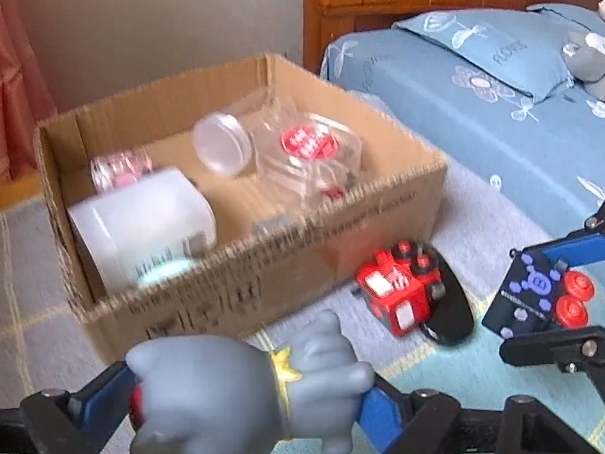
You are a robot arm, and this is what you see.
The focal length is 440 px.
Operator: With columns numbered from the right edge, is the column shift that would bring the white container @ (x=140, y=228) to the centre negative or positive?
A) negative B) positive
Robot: A
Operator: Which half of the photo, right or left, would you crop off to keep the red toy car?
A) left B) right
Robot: A
